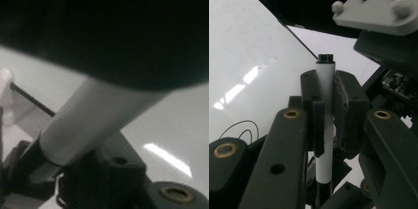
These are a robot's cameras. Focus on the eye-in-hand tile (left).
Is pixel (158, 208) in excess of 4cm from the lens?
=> yep
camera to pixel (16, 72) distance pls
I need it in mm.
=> about 222mm
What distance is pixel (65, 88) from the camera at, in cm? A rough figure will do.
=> about 20cm
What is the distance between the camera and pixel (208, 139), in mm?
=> about 233mm
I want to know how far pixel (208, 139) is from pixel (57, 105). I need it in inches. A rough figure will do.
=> about 3in
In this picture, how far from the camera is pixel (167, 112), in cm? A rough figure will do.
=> about 25cm
